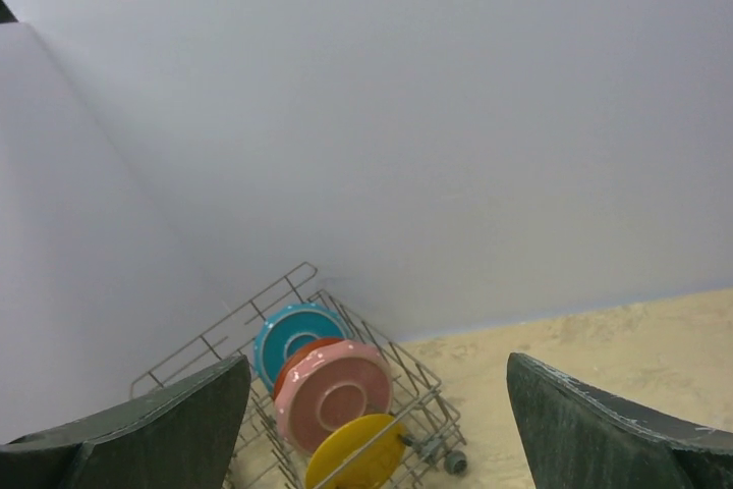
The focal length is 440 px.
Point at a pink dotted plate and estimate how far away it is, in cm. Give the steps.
Position in the image: (336, 389)
Endpoints: (277, 421), (385, 361)
Apparent size = √((385 − 277)² + (421 − 361)²) = 124 px
Actual size ≈ 17.8 cm
Depth = focal length × actual size ÷ apparent size = 440 × 17.8 ÷ 124 = 63.2 cm
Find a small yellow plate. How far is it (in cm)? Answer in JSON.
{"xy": [378, 464], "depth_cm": 58.1}
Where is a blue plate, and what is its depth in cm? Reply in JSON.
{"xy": [305, 323], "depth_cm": 86.3}
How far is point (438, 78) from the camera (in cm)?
68.4
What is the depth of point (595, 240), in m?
0.744
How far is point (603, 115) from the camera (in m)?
0.640
